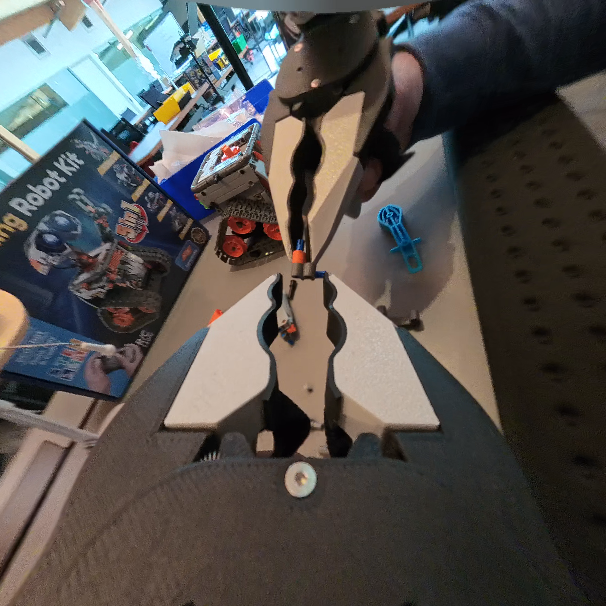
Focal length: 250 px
how far is pixel column 180, row 68 from pixel column 432, row 339 in real life
Answer in millimetres. Tell me briefly.
Answer:
roughly 3485 millimeters
How far back from the lens is pixel column 341, row 411, in millimetres? Tell me briefly.
Answer:
Roughly 70 millimeters.
the depth at pixel column 139, row 0, in millimetres? Tell me briefly.
Answer:
It's about 4846 millimeters away.
Does pixel column 180, row 68 appear deeper in the image than pixel column 528, row 475? Write 1 for yes and 0 for no.
Answer:
1
How far away from the viewer does pixel column 389, row 456 sit, in millimetres? Tell me briefly.
Answer:
63 millimeters, roughly.
